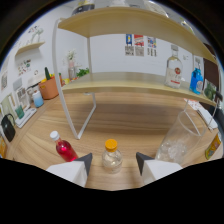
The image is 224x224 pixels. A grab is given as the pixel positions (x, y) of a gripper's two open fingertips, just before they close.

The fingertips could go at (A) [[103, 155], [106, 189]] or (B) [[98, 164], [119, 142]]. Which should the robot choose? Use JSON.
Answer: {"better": "B", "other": "finger_hits_object"}

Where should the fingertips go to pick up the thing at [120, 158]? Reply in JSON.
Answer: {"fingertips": [[96, 152], [126, 158]]}

